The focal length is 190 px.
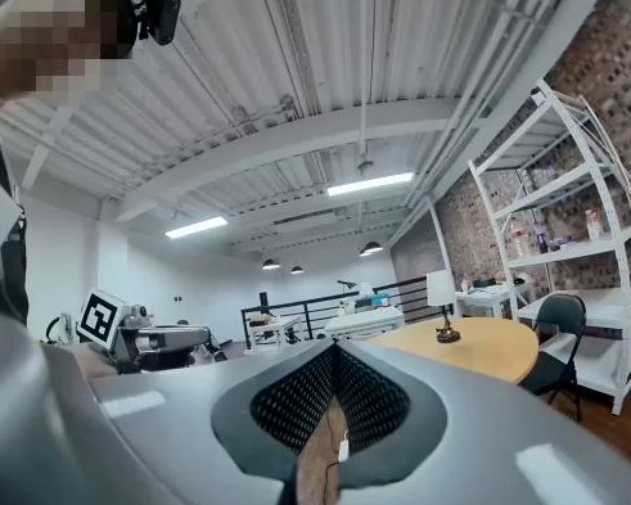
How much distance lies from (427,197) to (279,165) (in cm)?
290.8

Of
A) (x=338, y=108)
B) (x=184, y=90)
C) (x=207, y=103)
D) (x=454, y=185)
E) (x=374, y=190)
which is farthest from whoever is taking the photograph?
(x=374, y=190)

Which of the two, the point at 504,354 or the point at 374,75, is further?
the point at 374,75

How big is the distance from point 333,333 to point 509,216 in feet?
6.68

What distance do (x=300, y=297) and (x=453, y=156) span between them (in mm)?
5125

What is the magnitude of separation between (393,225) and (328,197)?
9.096ft

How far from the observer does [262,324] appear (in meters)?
2.87

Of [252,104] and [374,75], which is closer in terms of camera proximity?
[374,75]

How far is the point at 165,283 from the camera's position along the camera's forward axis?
3.66 m

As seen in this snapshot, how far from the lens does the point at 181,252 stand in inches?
168.50

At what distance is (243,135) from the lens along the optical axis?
2.06m

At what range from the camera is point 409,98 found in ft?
5.57

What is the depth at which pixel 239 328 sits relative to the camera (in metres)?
5.67

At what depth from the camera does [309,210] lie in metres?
3.82

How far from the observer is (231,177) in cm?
283.7

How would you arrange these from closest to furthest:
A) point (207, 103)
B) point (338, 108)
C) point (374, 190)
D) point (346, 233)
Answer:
point (207, 103)
point (338, 108)
point (374, 190)
point (346, 233)

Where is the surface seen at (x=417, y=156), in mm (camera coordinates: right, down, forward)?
(1724, -1667, 2837)

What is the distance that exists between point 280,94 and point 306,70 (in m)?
0.36

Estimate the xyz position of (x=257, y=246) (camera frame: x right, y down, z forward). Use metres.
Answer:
(-1.719, -0.185, 5.697)

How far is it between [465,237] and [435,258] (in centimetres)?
145.6

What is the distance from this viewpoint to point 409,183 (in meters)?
3.41

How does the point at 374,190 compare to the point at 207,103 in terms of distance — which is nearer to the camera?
the point at 207,103

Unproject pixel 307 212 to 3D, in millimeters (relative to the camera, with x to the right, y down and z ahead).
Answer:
(-163, -805, 3875)
